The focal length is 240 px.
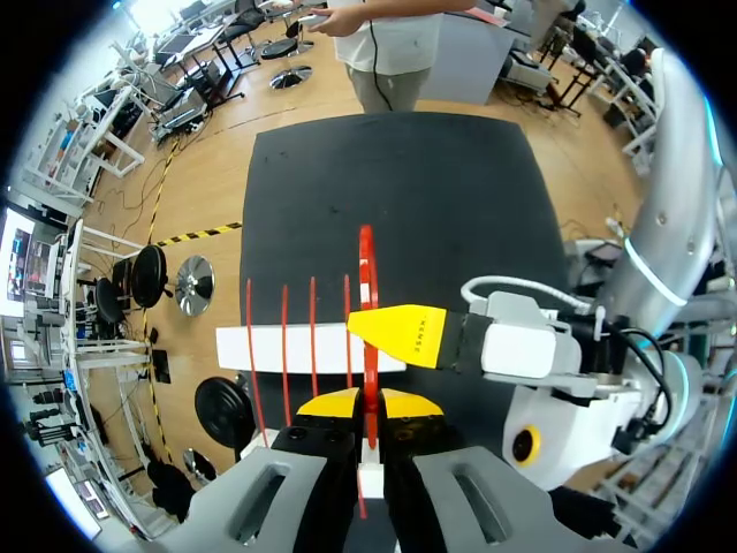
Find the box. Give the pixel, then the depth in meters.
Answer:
(289, 347), 0.305 meters

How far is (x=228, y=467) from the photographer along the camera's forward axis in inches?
43.47

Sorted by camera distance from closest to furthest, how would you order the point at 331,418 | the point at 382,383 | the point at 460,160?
the point at 331,418, the point at 382,383, the point at 460,160

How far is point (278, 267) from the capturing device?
0.430m

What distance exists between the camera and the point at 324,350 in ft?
0.997

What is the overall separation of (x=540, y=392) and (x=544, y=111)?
2466 millimetres

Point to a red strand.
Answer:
(366, 278)

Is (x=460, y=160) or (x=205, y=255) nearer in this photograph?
(x=460, y=160)

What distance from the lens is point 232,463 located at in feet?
3.641

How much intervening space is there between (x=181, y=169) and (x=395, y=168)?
198.8 centimetres

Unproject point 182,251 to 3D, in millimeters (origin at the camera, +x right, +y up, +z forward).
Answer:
(-1300, 224, 1271)

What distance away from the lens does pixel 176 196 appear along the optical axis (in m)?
1.328

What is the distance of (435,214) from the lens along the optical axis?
43.5cm

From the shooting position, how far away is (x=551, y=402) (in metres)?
0.099

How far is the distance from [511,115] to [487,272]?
5.856 ft

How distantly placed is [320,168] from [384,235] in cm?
19.8

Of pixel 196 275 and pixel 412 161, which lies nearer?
pixel 412 161

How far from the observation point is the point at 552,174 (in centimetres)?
125.6

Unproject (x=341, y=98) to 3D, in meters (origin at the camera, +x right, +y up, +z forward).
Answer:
(-0.235, 1.333, 1.363)
